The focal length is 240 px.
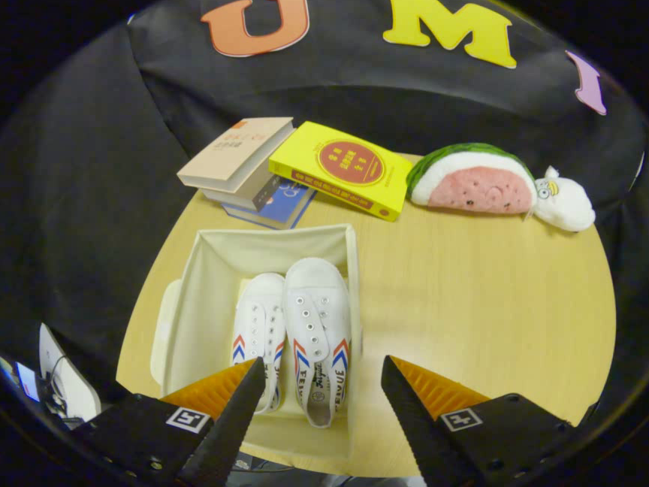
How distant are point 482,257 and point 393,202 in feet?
0.675

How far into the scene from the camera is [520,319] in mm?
292

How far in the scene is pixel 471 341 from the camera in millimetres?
291

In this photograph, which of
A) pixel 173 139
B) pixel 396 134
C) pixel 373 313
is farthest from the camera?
pixel 173 139

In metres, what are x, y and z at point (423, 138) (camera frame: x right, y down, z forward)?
(0.268, -0.337, 0.570)

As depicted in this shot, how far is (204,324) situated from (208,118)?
71.6 cm

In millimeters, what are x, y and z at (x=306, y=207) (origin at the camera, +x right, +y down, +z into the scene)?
(-37, -84, 483)

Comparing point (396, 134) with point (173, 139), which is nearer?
point (396, 134)

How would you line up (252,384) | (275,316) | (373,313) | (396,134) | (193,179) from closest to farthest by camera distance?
(252,384) → (275,316) → (373,313) → (193,179) → (396,134)

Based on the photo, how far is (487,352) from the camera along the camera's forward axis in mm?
273

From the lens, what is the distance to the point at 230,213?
497mm

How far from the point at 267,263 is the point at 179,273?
242mm

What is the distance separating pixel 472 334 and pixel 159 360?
532mm

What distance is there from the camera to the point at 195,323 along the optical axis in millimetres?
239

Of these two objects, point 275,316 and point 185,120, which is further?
point 185,120

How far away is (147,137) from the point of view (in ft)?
1.882

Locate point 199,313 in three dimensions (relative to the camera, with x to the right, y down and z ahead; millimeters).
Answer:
(-150, 93, 250)

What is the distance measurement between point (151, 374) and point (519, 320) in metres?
0.671

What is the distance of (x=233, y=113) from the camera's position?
0.600 metres

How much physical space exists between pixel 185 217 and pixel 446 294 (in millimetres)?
595

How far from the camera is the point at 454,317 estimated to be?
32.0 cm

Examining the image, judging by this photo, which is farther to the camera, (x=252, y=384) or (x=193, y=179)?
(x=193, y=179)

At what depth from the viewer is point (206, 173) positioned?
42.1cm
